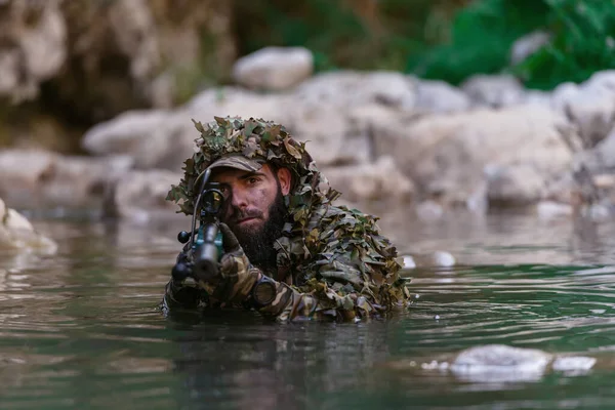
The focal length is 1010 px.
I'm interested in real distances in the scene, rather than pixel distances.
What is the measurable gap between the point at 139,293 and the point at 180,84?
1993 centimetres

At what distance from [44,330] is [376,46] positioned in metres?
23.4

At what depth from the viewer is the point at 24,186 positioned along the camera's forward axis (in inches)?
858

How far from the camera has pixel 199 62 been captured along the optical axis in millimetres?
27219

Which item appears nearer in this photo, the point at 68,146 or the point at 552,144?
the point at 552,144

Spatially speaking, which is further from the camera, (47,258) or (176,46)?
(176,46)

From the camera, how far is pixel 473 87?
2194 centimetres

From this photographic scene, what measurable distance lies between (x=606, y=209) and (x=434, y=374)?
36.2ft

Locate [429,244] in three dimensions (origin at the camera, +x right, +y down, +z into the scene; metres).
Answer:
(1.22, 0.39, 10.05)

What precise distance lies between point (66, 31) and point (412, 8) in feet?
34.1

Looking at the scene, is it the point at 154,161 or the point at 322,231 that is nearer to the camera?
the point at 322,231

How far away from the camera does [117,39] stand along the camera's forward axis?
2491 cm

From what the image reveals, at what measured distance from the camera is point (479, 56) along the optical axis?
2222cm

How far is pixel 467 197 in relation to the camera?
16.8 metres

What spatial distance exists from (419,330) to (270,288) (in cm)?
73

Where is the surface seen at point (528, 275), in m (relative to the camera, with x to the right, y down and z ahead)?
(1.59, 0.51, 7.28)

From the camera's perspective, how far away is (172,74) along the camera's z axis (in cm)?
2605

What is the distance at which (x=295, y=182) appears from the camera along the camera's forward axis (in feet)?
17.6

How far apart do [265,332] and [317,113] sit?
15.6m

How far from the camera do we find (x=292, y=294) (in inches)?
192

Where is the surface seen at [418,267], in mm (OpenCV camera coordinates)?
(882, 492, 8023)

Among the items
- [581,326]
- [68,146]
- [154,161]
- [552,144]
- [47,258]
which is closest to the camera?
[581,326]

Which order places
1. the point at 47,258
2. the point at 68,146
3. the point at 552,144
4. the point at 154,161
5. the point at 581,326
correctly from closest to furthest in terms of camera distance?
the point at 581,326
the point at 47,258
the point at 552,144
the point at 154,161
the point at 68,146
